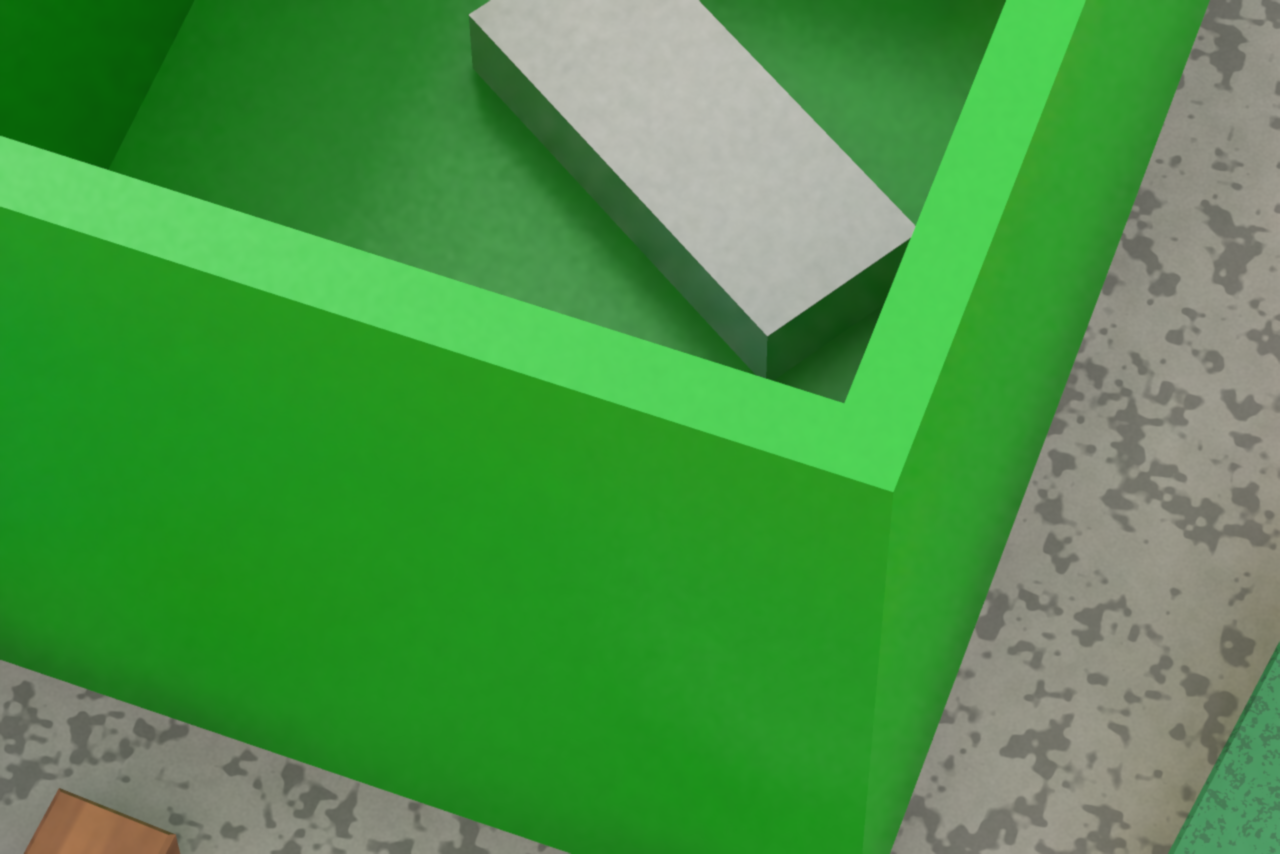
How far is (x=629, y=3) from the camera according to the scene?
2.821 feet

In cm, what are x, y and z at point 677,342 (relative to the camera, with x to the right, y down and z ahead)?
(0.7, -1.6, 84.4)

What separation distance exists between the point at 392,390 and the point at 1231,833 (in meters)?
0.179

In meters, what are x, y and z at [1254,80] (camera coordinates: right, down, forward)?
(0.121, -0.068, 0.876)

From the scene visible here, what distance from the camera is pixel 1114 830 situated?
79.7cm

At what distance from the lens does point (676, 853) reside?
77.9 cm

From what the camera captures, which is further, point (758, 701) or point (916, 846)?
point (916, 846)

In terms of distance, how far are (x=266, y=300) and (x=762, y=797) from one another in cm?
14.1

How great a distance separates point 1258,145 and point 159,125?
0.214m

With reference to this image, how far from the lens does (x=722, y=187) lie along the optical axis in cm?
83.9

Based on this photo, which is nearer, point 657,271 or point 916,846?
point 916,846

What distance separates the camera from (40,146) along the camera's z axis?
0.822 m

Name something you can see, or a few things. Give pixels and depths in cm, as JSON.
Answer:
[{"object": "block", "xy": [700, 165], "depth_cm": 84.2}]

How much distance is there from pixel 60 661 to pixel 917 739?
6.15 inches

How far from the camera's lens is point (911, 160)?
86.4cm

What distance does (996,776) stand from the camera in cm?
80.3

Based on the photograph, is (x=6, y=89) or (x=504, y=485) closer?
(x=504, y=485)

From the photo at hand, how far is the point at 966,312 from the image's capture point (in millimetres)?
656
